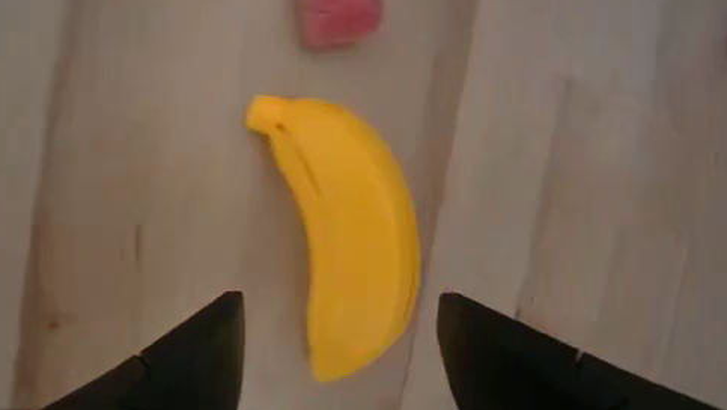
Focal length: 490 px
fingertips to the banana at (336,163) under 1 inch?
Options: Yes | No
No
